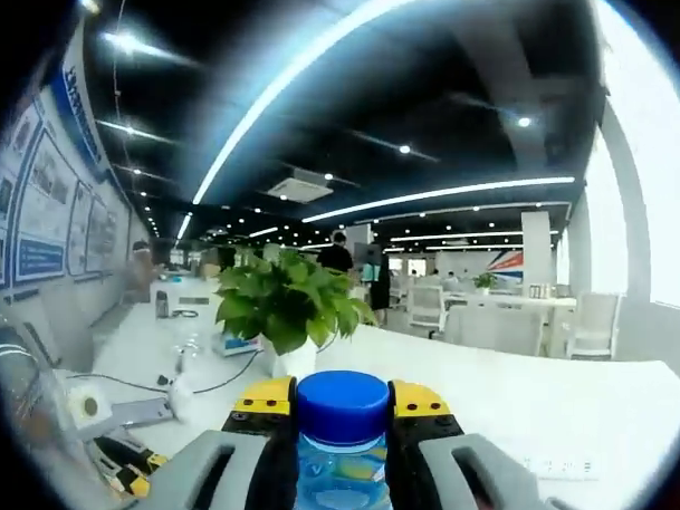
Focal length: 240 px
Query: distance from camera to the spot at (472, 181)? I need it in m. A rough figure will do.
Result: roughly 3.25 meters
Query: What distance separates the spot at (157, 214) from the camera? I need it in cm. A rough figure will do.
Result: roughly 430 centimeters
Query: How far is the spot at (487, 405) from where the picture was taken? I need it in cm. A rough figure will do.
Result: roughly 36 centimeters
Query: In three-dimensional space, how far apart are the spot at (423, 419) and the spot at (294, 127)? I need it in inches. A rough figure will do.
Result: roughly 125 inches
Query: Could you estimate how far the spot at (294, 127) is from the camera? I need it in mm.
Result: roughly 2680 millimeters
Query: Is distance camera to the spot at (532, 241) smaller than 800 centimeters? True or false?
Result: true
